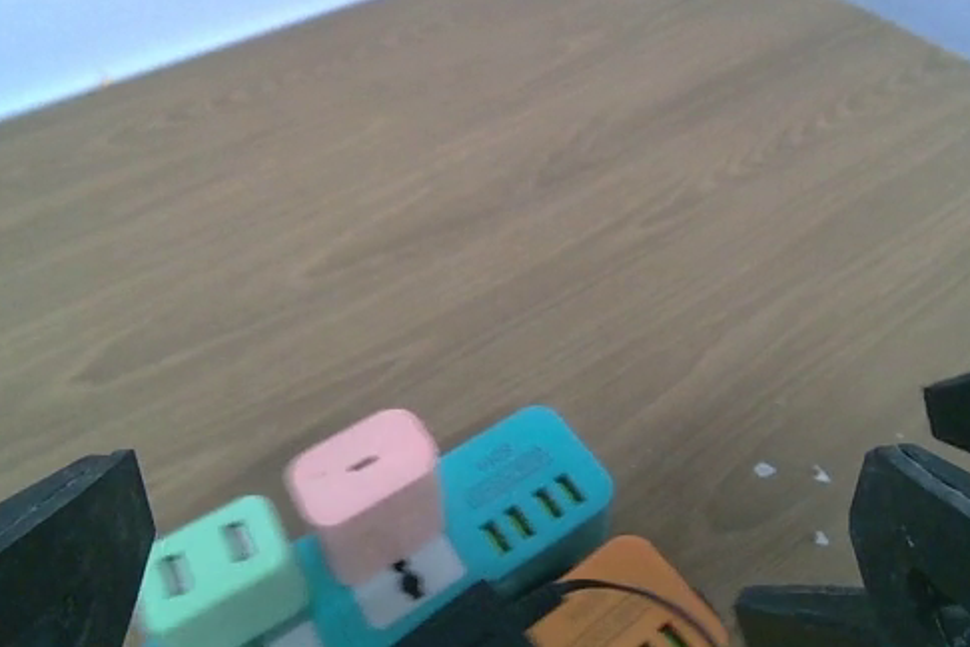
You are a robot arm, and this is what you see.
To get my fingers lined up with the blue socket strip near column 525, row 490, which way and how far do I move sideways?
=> 0.010 m right, approximately.
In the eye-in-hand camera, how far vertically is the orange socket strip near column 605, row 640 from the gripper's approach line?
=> Jog 0.148 m down.
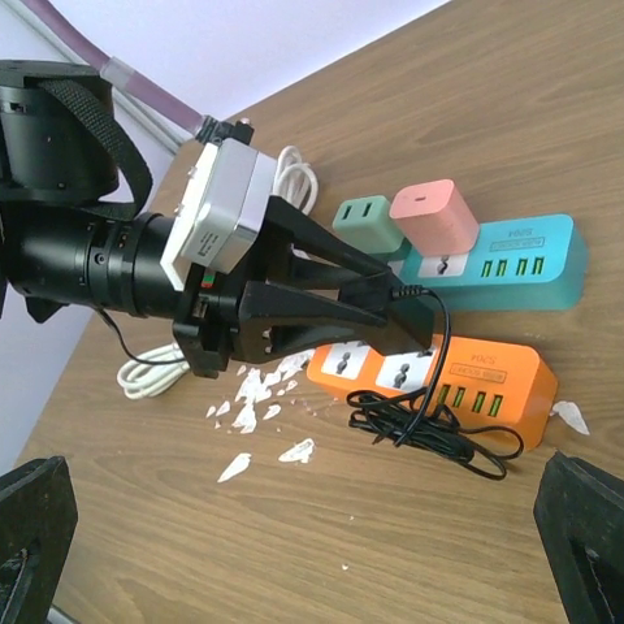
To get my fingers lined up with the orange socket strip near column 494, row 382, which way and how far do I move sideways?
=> 0.101 m right, approximately.
